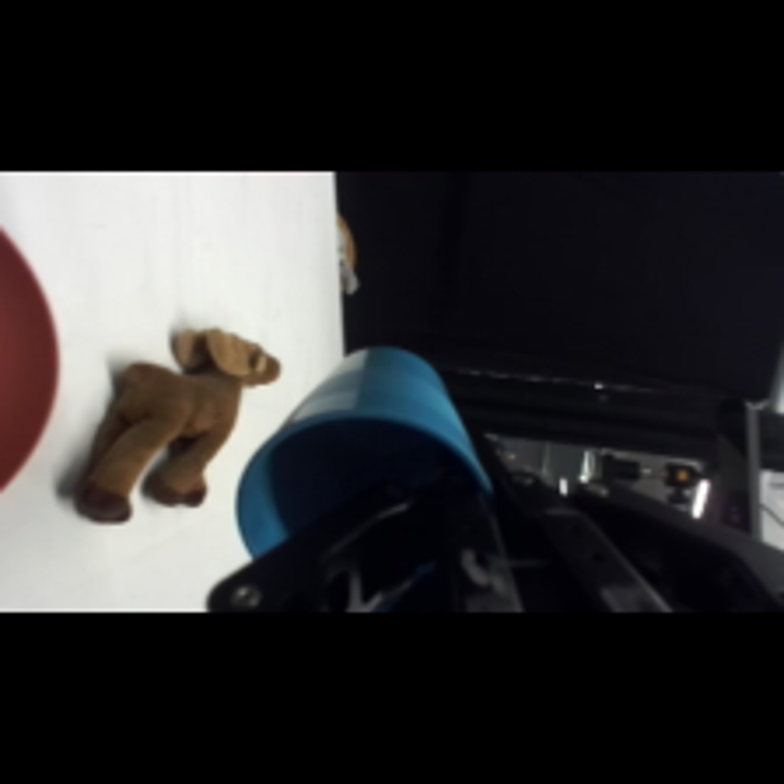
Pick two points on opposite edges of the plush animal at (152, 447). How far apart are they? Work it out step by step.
Actual span ≈ 17.9 cm
Opposite edges: (110, 519), (222, 333)
Apparent span = √((222 - 110)² + (519 - 333)²) = 217 px
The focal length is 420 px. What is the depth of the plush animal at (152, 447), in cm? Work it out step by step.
Depth = focal length × actual span / apparent span = 420 × 17.9 / 217 = 34.6 cm
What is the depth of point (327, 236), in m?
0.664
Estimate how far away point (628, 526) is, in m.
0.108
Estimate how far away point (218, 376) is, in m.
0.406
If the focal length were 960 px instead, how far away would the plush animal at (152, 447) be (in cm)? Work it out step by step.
Depth = focal length × actual span / apparent span = 960 × 17.9 / 217 = 79.2 cm
